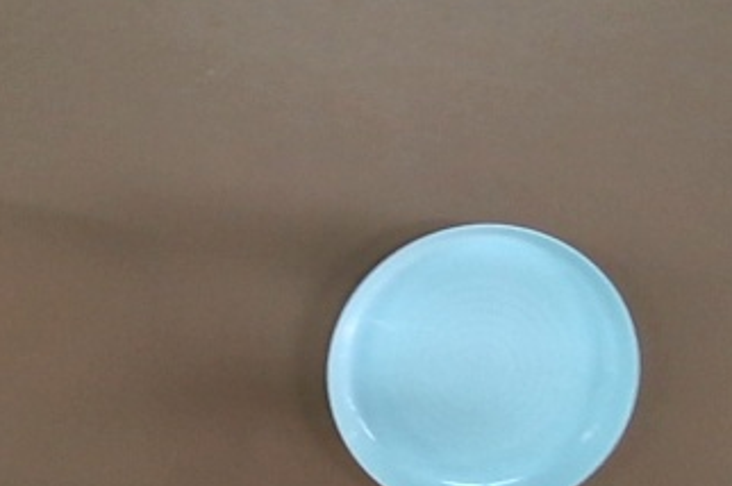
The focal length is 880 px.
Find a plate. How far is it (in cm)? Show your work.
Location: (485, 348)
Opposite edges: (328, 371), (637, 371)
Apparent size = 637 - 328 = 309 px
Actual size: about 18.4 cm
Depth = focal length * actual size / apparent size = 880 * 18.4 / 309 = 52.4 cm
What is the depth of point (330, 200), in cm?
51.5
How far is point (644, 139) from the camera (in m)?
0.50
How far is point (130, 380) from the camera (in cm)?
54.5
